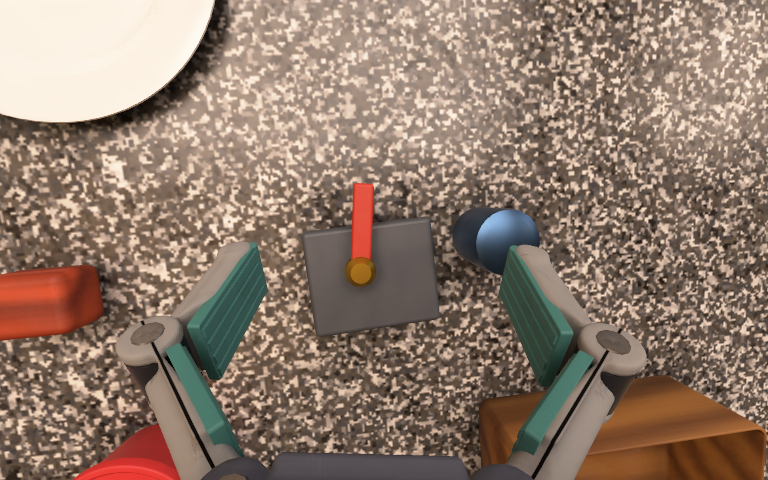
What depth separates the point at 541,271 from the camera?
113mm

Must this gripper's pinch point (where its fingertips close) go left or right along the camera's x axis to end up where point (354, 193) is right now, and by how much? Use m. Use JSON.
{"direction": "left", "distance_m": 0.025}

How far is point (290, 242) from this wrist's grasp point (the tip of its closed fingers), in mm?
198

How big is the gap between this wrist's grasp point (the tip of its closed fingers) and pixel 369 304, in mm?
186

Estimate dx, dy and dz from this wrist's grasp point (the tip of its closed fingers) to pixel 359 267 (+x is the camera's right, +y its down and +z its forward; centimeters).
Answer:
(-2.1, 1.2, 15.5)

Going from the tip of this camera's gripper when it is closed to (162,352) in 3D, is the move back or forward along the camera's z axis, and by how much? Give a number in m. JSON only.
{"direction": "back", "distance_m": 0.050}

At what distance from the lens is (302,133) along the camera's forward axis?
0.304 m

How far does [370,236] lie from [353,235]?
0.58 inches

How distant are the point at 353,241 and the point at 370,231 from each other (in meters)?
0.017

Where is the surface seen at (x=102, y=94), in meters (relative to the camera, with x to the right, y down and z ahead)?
(-0.224, -0.116, 0.269)

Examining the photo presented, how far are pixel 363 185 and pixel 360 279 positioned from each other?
0.266ft

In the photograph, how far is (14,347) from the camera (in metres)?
0.300

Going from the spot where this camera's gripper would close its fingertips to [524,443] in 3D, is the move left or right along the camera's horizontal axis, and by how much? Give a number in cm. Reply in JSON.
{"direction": "right", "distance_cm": 3.0}

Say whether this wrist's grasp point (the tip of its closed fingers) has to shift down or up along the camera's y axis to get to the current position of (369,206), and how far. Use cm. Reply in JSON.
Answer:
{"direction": "up", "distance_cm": 4.0}

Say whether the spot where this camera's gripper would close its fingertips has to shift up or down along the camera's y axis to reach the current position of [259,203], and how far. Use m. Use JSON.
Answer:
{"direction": "up", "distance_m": 0.044}

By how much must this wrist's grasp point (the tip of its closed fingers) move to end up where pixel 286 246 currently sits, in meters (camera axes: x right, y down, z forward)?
(-0.090, -0.005, 0.178)

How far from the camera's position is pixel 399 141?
0.314 meters

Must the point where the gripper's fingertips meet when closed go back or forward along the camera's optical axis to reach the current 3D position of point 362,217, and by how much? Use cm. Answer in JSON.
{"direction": "forward", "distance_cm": 15.7}

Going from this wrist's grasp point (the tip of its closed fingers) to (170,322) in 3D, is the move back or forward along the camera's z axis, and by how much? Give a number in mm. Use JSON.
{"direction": "back", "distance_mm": 43}

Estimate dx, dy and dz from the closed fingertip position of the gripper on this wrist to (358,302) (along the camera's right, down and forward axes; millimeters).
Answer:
(-23, 47, 177)
